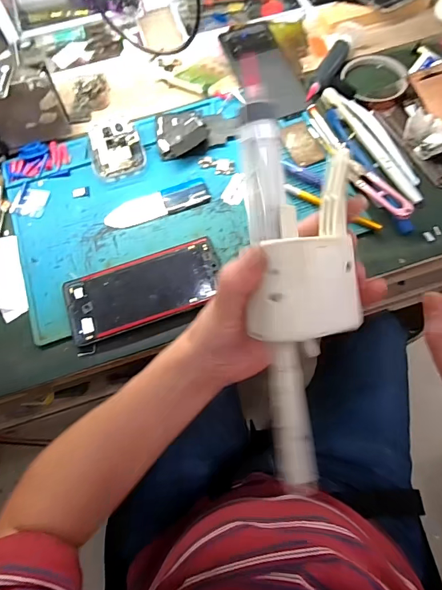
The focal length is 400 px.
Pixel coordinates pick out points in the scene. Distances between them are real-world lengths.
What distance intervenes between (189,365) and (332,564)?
0.756 feet

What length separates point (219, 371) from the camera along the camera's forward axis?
0.978 ft

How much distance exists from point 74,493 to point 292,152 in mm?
421

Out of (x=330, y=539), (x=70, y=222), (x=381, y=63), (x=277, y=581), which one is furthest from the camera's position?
(x=381, y=63)

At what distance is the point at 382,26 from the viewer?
0.544 meters

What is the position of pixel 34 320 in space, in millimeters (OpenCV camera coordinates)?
(-193, 26, 411)

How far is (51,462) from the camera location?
332mm

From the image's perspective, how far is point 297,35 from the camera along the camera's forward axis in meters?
0.542

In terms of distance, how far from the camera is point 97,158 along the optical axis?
470mm

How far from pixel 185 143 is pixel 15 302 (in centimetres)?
26.4

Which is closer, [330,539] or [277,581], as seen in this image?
[277,581]

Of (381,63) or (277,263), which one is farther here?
(381,63)

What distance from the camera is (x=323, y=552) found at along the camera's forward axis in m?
0.362

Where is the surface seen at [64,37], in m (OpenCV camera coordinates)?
(-0.225, -0.371, 0.572)

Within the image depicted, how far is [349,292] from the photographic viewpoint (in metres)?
0.248

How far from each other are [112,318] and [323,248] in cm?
24.5

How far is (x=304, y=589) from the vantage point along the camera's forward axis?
0.324 meters

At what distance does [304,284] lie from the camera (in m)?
0.224

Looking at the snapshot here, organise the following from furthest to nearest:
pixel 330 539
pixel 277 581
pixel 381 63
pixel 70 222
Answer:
pixel 381 63
pixel 70 222
pixel 330 539
pixel 277 581

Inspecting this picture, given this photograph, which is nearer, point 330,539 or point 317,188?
point 330,539

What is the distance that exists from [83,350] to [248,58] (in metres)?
0.435

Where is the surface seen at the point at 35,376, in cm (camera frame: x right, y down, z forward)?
(-18.3, 8.0, 39.1)

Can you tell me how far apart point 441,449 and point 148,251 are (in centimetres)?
92.4
